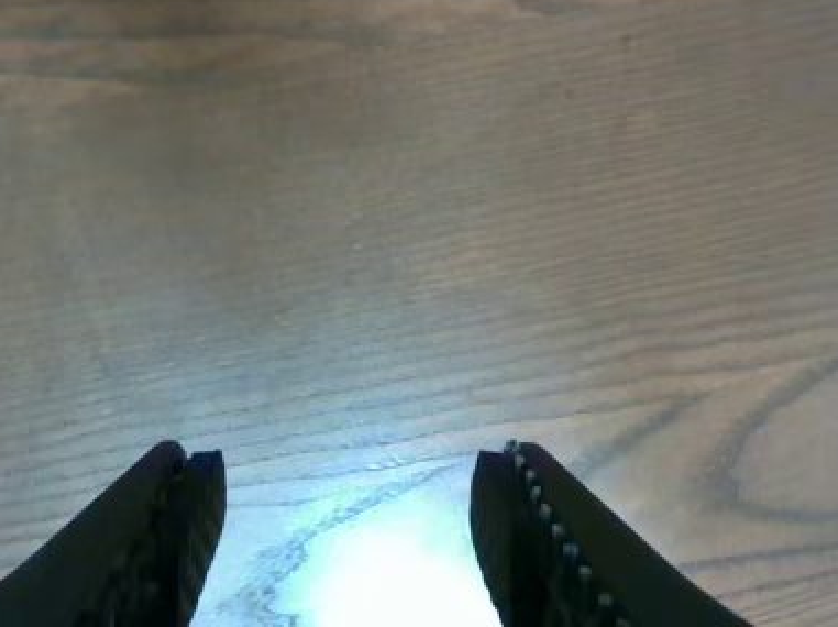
**In order to align with the wooden side board at <645, 238>, should the arm translate left or right?**
right

**From this vantage point, how far off is the wooden side board at <645, 238>? (Unit: cm) Just the number.**
32.0

